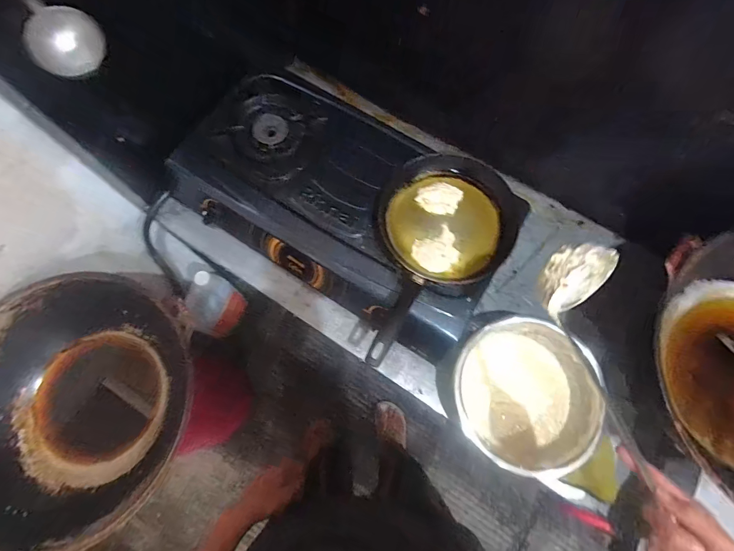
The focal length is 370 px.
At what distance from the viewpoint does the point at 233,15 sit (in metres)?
0.72

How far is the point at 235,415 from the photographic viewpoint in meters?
1.34

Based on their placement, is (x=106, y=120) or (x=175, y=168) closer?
(x=106, y=120)

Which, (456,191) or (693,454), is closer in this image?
(693,454)

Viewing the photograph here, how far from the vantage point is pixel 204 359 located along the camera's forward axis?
1314 millimetres

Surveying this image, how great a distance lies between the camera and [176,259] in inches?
45.77

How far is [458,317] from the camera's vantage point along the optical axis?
0.70 m

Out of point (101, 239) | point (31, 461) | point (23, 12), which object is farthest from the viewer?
point (101, 239)

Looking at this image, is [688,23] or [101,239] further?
[101,239]

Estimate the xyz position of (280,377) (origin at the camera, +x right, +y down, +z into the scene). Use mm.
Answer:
(-323, 380, 1382)

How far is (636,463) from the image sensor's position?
0.36m

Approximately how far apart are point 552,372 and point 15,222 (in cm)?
105.7

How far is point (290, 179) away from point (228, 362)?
0.84 meters

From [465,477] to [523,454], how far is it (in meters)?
0.70

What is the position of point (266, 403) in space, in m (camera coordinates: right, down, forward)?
(-0.369, 0.468, 1.356)

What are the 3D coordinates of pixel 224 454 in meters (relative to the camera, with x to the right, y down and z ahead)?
(-0.499, 0.627, 1.299)

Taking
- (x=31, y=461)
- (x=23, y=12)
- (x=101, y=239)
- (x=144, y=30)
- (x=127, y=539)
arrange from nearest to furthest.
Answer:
1. (x=23, y=12)
2. (x=144, y=30)
3. (x=31, y=461)
4. (x=101, y=239)
5. (x=127, y=539)

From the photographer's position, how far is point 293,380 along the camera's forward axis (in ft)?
4.53

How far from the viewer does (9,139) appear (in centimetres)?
58.7

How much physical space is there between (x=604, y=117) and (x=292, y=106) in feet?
2.21

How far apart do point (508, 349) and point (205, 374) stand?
1.04 meters

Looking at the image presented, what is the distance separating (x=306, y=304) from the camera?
810mm

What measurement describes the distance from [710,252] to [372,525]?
899 millimetres
